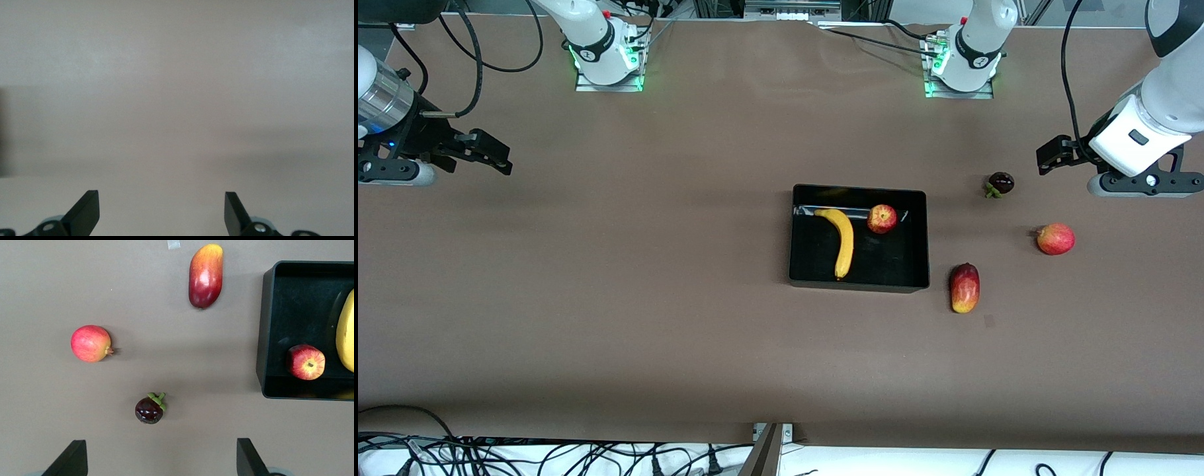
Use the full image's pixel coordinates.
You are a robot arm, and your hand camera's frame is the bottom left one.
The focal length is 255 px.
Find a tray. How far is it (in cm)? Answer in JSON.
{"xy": [268, 326], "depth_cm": 45.3}
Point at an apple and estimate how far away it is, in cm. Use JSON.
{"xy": [306, 362], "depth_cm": 48.5}
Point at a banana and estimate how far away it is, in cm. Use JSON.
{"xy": [353, 327], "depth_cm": 49.1}
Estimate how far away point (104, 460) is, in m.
0.639
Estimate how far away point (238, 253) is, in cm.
50.5
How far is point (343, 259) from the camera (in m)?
0.498
